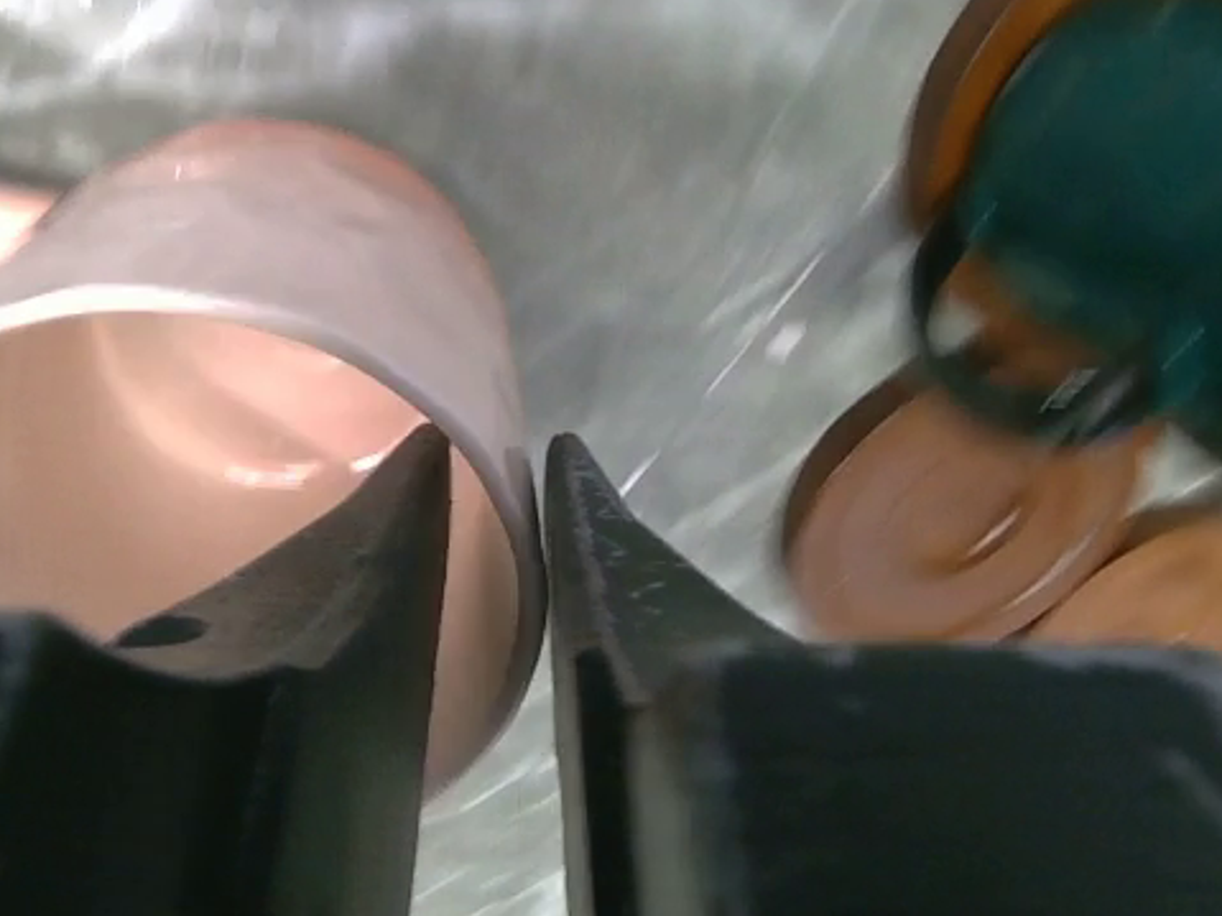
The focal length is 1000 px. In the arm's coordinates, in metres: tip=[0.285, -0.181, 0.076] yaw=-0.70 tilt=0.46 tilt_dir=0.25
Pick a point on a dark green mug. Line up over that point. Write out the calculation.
Dark green mug: at (1156, 197)
Spot straight below the gripper: (420, 263)
Offset right in the picture ≈ 0.114 m
Offset up in the picture ≈ 0.028 m
Picture right, in the arm's axes = (cos(yaw), sin(yaw)) = (cos(-0.70), sin(-0.70)) = (0.765, -0.644)
Picture up, in the arm's axes = (-sin(yaw), cos(yaw)) = (0.644, 0.765)
Move = offset right · picture right + offset up · picture up = 0.114 · (0.765, -0.644) + 0.028 · (0.644, 0.765) = (0.105, -0.052) m
New position = tip + move = (0.285, -0.181) + (0.105, -0.052) = (0.390, -0.233) m
Length of the move = √(0.105² + (-0.052)²) = 0.117 m
Lined up already (within 0.02 m)? 0.117 ≥ 0.02, so no
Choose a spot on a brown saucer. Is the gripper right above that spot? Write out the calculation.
Brown saucer: at (934, 526)
Spot straight below the gripper: (420, 263)
Offset right in the picture ≈ 0.137 m
Offset up in the picture ≈ -0.093 m
Picture right, in the arm's axes = (cos(yaw), sin(yaw)) = (cos(-0.70), sin(-0.70)) = (0.765, -0.644)
Picture up, in the arm's axes = (-sin(yaw), cos(yaw)) = (0.644, 0.765)
Move = offset right · picture right + offset up · picture up = 0.137 · (0.765, -0.644) + (-0.093) · (0.644, 0.765) = (0.045, -0.159) m
New position = tip + move = (0.285, -0.181) + (0.045, -0.159) = (0.330, -0.340) m
Length of the move = √(0.045² + (-0.159)²) = 0.165 m
Lined up (within 0.02 m)? 0.165 ≥ 0.02, so no
